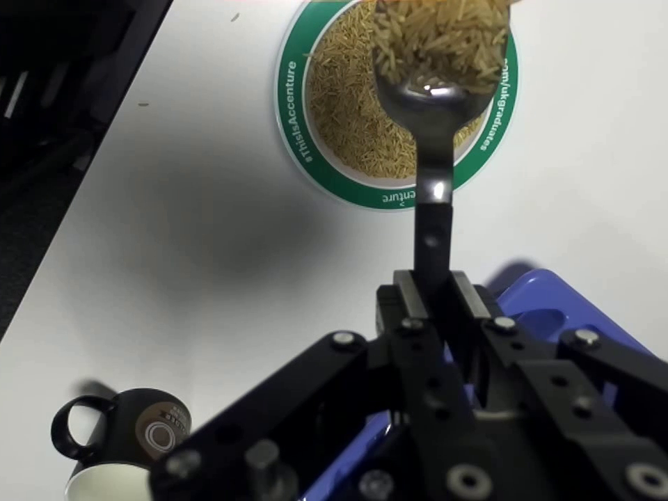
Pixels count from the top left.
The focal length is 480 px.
In three-dimensional space, how far apart are the point at x=130, y=455 and the green-rimmed bowl at x=325, y=171? -> 28.7 cm
What's the depth of the point at x=453, y=468 in this frame? -> 7.3 cm
From where this photo was taken, how far away is the point at x=180, y=385? -> 47.1 cm
From the camera's point of view, is the green-rimmed bowl at x=325, y=171 or the point at x=580, y=290 farther away? -> the point at x=580, y=290
Tell me the distance from the viewpoint to the point at x=530, y=69. -> 36.0 cm
